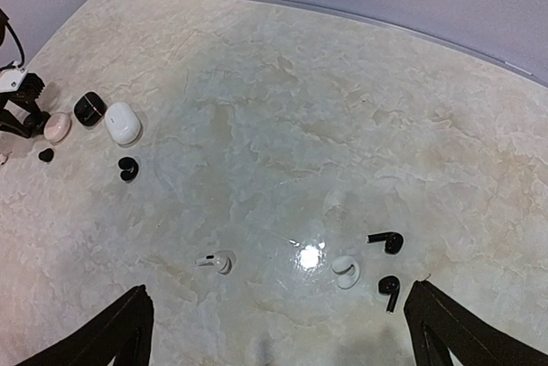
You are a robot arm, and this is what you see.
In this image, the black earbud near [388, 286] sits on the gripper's right.
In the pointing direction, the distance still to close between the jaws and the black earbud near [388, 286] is 9.2 centimetres.
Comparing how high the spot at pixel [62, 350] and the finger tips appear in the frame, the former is lower.
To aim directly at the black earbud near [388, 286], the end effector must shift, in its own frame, down.
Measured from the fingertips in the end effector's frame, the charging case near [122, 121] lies 18.5 centimetres to the left, 2.5 centimetres down and 25.9 centimetres forward.
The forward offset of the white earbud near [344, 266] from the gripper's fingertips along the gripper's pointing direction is 11.2 centimetres.
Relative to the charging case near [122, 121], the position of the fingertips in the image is lower.
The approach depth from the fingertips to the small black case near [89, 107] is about 29.3 centimetres.
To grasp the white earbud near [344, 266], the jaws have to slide right.
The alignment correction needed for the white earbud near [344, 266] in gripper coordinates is 5.5 centimetres to the right and 10.1 centimetres down.
